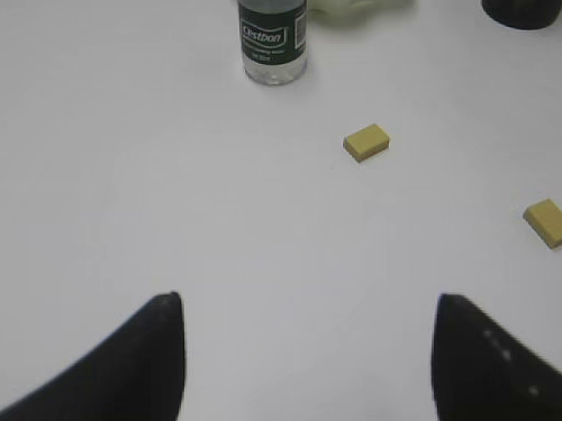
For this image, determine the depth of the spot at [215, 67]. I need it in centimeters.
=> Approx. 51.0 centimeters.
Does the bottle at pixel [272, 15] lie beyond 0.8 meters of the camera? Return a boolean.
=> False
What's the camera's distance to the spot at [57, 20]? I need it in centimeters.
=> Approx. 55.1 centimeters.
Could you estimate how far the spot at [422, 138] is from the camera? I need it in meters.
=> Approx. 0.457 meters.
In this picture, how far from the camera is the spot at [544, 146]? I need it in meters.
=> Approx. 0.452 meters.
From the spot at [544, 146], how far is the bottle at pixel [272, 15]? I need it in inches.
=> Approx. 9.7 inches.
